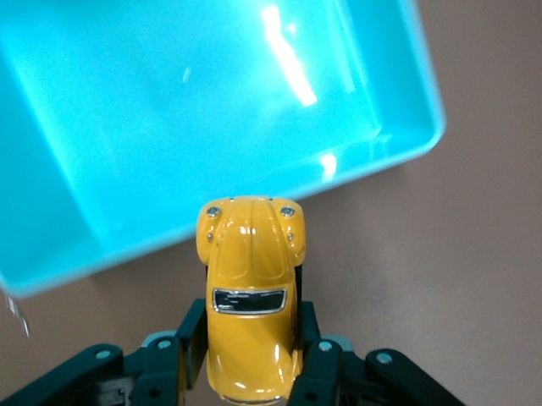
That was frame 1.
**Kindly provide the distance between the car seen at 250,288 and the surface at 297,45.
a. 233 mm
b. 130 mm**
a

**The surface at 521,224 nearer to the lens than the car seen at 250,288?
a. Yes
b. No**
b

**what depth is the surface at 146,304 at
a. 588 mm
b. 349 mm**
b

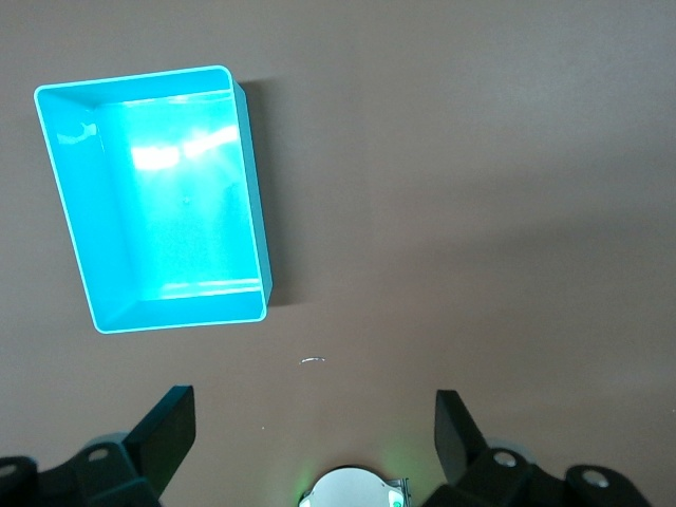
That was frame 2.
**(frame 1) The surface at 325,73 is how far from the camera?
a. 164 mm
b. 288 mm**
b

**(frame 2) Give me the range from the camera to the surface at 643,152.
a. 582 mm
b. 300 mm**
a

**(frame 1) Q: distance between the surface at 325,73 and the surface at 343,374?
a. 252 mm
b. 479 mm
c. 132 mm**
a

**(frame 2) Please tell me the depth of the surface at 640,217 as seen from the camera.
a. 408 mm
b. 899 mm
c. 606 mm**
c

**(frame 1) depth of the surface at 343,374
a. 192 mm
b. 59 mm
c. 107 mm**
c

